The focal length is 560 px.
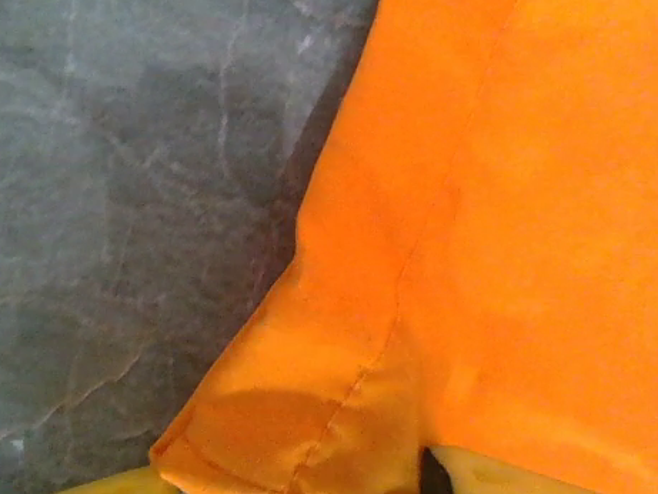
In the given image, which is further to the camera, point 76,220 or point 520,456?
point 520,456

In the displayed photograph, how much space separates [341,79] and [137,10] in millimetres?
31

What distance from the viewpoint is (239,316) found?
0.293 feet

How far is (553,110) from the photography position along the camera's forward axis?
9.4 centimetres

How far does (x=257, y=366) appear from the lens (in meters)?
0.09

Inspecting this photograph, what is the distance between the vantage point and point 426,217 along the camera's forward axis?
9.1cm

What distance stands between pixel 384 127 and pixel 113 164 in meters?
0.04

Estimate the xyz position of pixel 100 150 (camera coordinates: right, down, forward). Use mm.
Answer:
(-33, -14, 80)

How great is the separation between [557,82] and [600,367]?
51mm

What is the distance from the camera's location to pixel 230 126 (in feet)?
0.28

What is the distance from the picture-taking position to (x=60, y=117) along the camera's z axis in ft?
0.26

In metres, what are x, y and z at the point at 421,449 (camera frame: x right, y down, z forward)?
(0.016, 0.034, 0.095)

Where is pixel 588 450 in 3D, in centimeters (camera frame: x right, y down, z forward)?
(4.7, 3.7, 10.3)

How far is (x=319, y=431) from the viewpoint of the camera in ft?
0.29

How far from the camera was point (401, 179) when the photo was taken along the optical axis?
3.51 inches

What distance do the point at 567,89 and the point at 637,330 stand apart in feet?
0.15

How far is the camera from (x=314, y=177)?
3.40 inches

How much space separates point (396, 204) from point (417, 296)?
1.5cm
